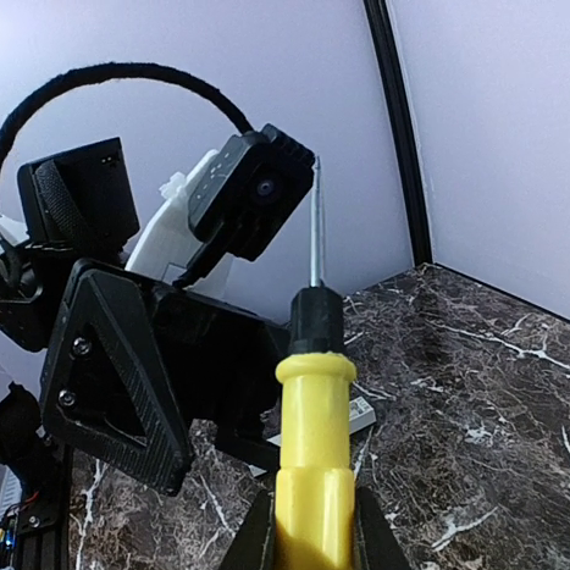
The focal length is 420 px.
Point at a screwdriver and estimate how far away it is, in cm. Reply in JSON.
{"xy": [315, 481], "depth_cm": 7.8}
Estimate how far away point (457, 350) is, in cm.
54.0
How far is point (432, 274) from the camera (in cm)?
76.2
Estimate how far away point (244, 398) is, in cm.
17.8
